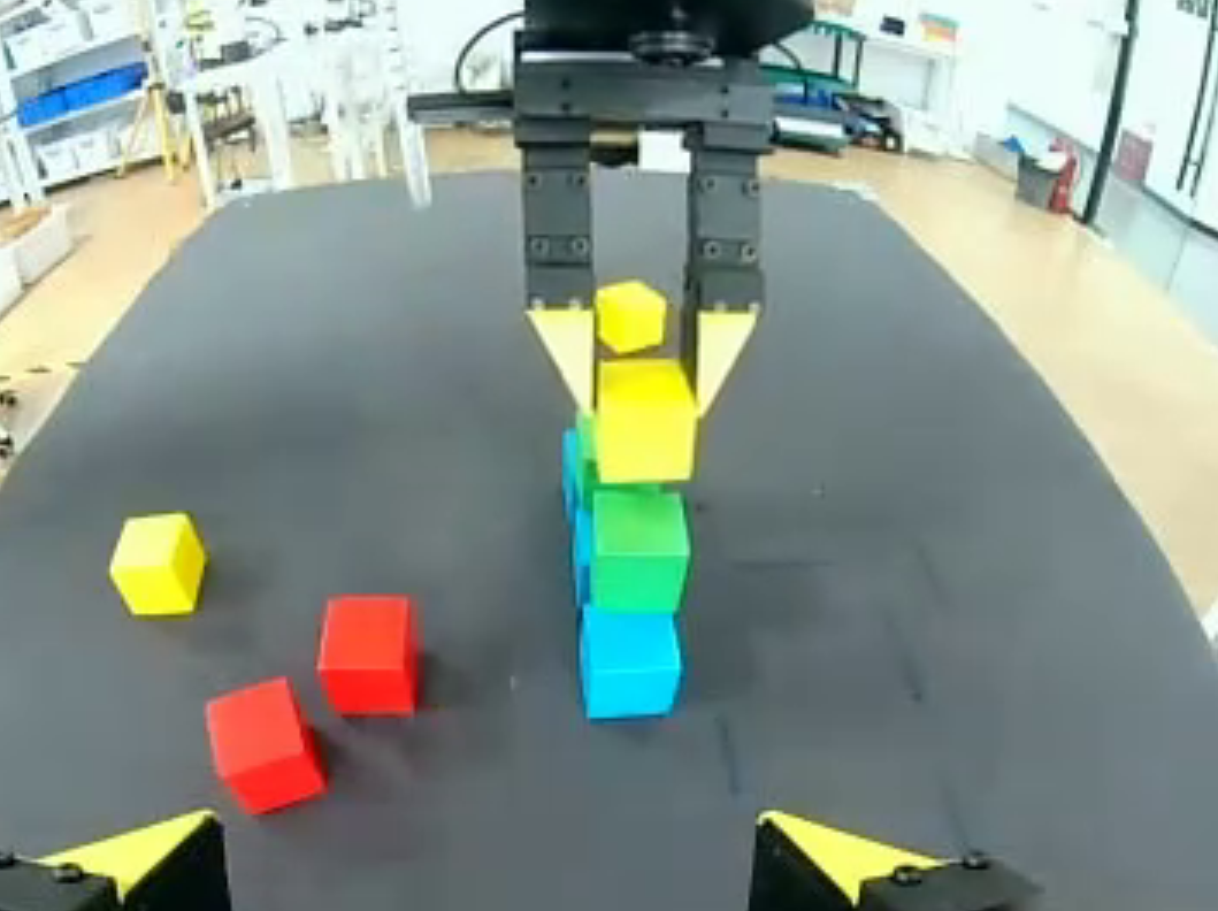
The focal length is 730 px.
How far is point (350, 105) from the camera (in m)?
2.172
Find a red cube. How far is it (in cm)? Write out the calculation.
Pixel: (367, 647)
Edge pixels: (367, 598), (367, 712)
Size in the image = 712 - 598 = 114 px
Real size ≈ 4.0 cm
Distance = focal length · real size / size in the image = 730 · 4.0 / 114 = 25.6 cm
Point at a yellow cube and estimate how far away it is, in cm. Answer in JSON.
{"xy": [160, 557], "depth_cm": 27.2}
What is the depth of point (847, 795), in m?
0.228
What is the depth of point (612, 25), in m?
0.144
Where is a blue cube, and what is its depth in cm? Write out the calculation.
Pixel: (626, 647)
Edge pixels: (581, 664), (681, 664)
Size in the image = 681 - 581 = 100 px
Real size ≈ 3.3 cm
Distance = focal length · real size / size in the image = 730 · 3.3 / 100 = 24.1 cm
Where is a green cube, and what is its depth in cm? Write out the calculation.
Pixel: (643, 543)
Edge pixels: (640, 488), (640, 612)
Size in the image = 612 - 488 = 124 px
Real size ≈ 4.2 cm
Distance = focal length · real size / size in the image = 730 · 4.2 / 124 = 24.7 cm
